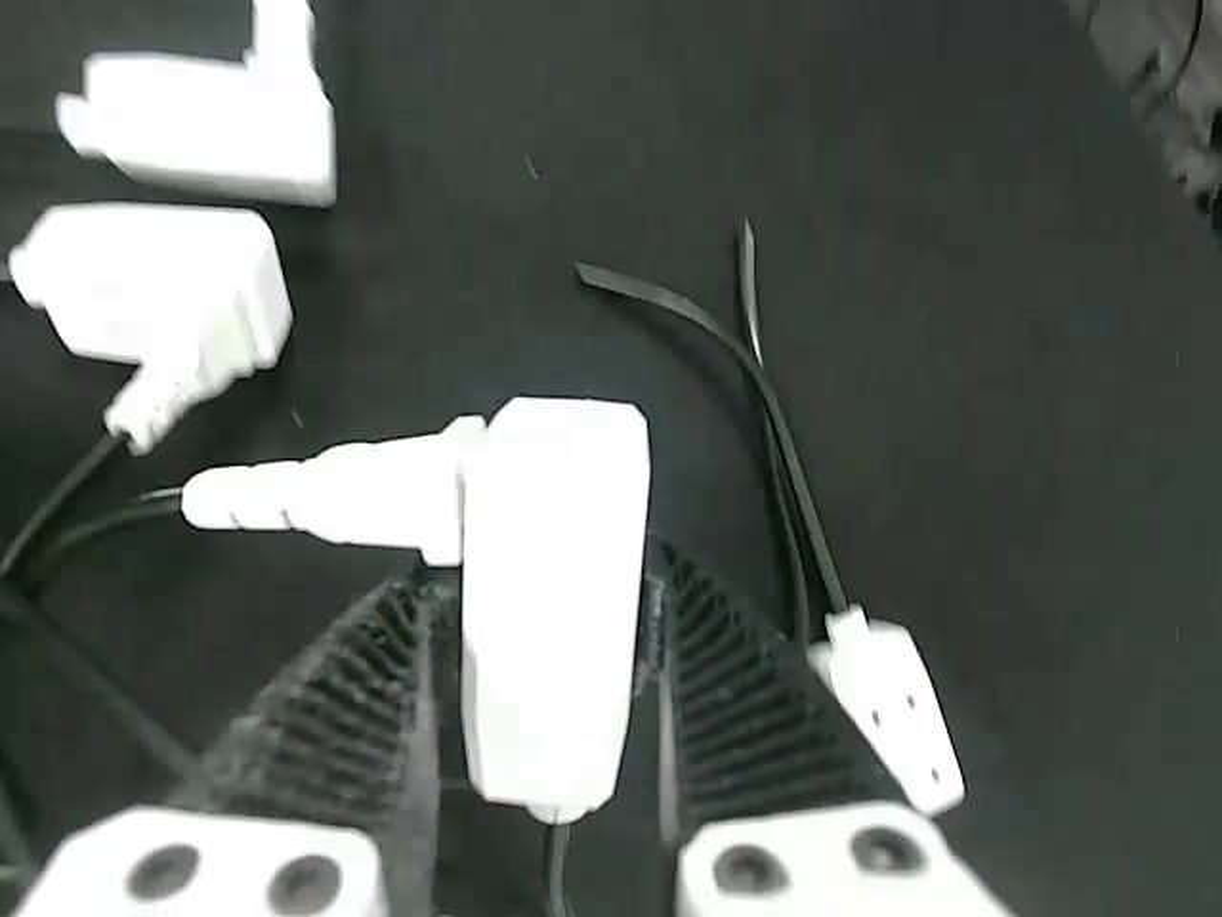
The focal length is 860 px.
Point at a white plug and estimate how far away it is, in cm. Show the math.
Location: (172, 291)
Opposite edges: (70, 348), (263, 222)
Span in pixels = √((263 - 70)² + (348 - 222)²) = 230 px
Actual span ≈ 5.2 cm
Depth = focal length · actual span / span in pixels = 860 · 5.2 / 230 = 19.4 cm
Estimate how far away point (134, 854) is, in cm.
7.2
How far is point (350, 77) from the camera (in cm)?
22.8
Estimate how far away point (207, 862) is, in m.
0.07
